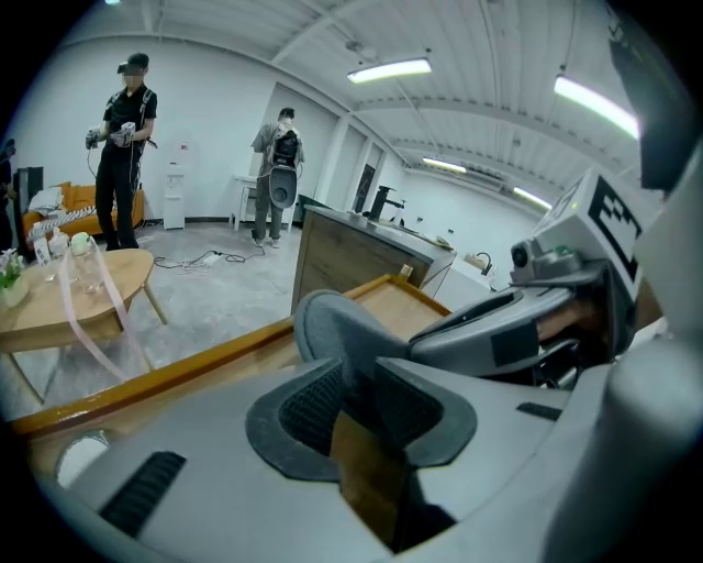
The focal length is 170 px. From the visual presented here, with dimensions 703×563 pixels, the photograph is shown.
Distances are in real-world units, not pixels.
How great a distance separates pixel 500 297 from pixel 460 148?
452.0 cm

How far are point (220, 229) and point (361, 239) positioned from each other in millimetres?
2548

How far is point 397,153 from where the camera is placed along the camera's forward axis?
404.1cm

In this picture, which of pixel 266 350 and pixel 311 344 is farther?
pixel 266 350

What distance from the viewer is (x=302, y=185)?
306.6 centimetres

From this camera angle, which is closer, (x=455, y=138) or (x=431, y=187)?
(x=455, y=138)

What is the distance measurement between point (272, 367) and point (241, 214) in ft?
8.73

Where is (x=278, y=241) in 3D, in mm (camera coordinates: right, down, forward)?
(-1087, -533, 2183)

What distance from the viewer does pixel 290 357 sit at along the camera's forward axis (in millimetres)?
142

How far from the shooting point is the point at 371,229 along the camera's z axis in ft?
1.49

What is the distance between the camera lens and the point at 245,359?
12.2 centimetres

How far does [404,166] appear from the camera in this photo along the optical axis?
4.62m

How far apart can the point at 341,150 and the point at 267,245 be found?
2887 millimetres

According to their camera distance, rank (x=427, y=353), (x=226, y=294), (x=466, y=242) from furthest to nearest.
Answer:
(x=466, y=242), (x=226, y=294), (x=427, y=353)

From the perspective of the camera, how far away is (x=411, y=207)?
193.94 inches

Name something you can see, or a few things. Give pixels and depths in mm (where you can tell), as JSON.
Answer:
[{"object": "round wooden table", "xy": [42, 308]}, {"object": "grey slipper", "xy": [335, 331]}, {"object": "long counter", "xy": [353, 246], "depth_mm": 466}]

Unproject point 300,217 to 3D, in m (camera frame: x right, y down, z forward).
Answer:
(-1.100, -1.233, 3.095)

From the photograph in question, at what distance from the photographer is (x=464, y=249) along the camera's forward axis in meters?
4.34
